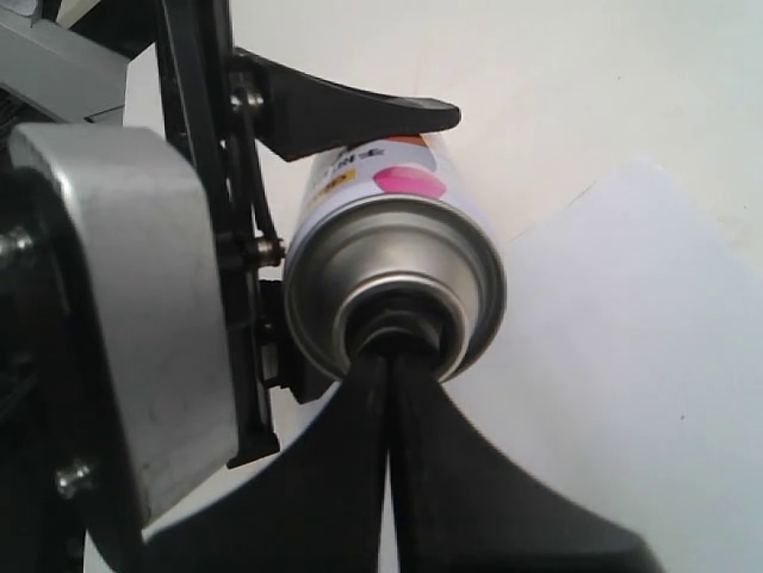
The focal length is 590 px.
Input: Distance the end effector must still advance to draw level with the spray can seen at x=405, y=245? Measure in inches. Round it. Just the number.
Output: 1
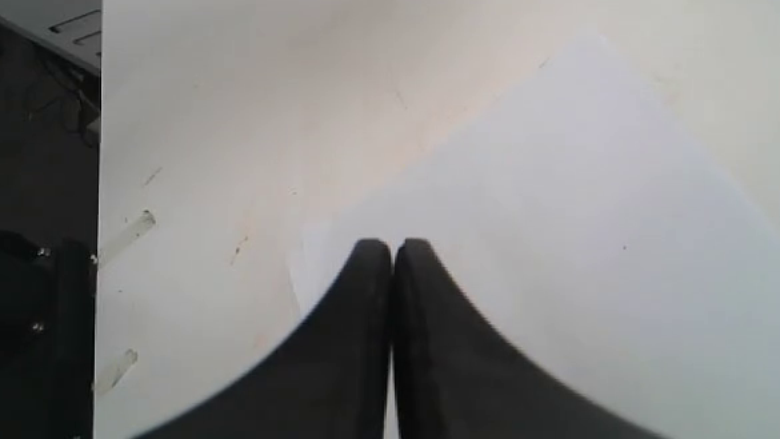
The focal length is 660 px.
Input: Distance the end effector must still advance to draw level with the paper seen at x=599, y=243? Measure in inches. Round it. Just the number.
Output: 6
